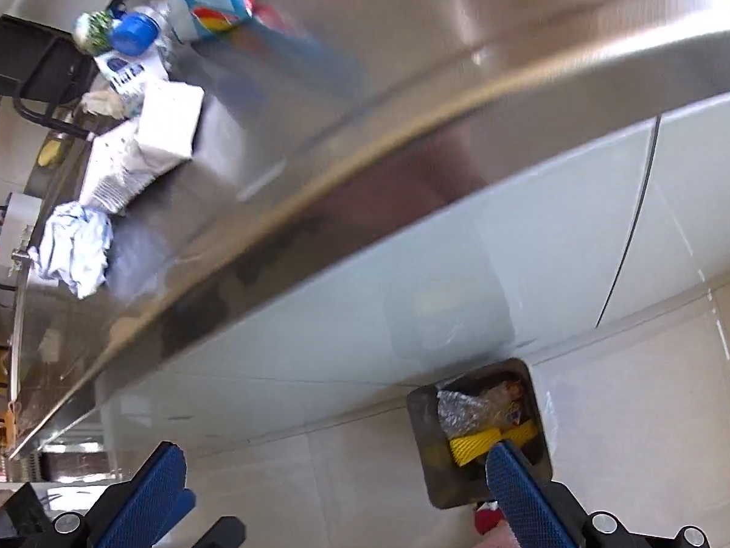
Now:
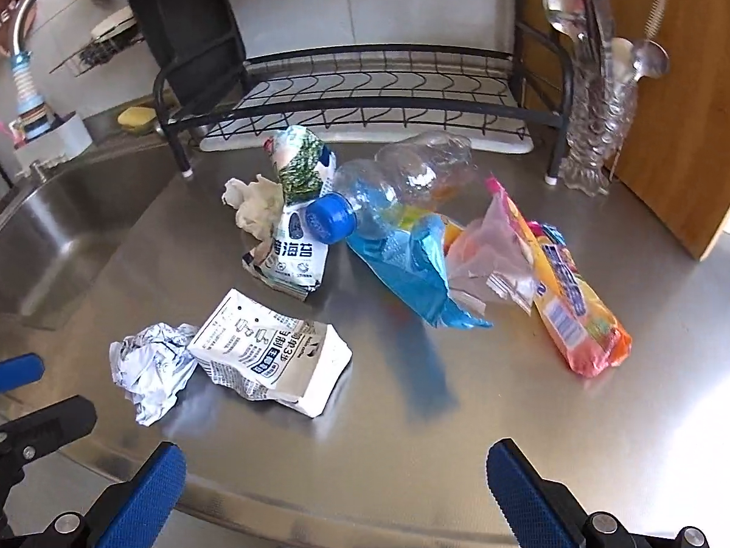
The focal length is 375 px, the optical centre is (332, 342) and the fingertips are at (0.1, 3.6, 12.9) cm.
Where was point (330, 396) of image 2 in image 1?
[201, 132]
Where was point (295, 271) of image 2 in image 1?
[138, 89]
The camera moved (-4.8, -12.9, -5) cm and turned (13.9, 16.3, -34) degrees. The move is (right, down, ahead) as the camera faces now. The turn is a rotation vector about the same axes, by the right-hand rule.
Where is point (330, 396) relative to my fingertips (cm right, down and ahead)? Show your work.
Same point in image 1: (201, 132)
Lens distortion: too large to triangulate
Depth by eye: about 21.2 cm
Right of the camera = (x - centre x) * depth / focal length = (330 - 332) * 21.2 / 375 = -0.1 cm
Down from the camera = (y - centre y) * depth / focal length = (396 - 342) * 21.2 / 375 = 3.1 cm
From the fingertips = (right, down, depth) - fingertips = (-0.1, 3.1, 21.2) - (0.1, 3.6, 12.9) = (-0.2, -0.5, 8.3) cm
Would closing now pinch that exact spot? no
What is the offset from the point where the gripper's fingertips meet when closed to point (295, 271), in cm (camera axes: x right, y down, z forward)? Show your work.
Same point in image 1: (138, 89)
Lens distortion: too large to triangulate
Depth by eye: about 23.7 cm
Right of the camera = (x - centre x) * depth / focal length = (295 - 332) * 23.7 / 375 = -2.3 cm
Down from the camera = (y - centre y) * depth / focal length = (271 - 342) * 23.7 / 375 = -4.5 cm
From the fingertips = (right, down, depth) - fingertips = (-2.3, -4.5, 23.7) - (0.1, 3.6, 12.9) = (-2.4, -8.1, 10.8) cm
Would closing now pinch that exact spot? no
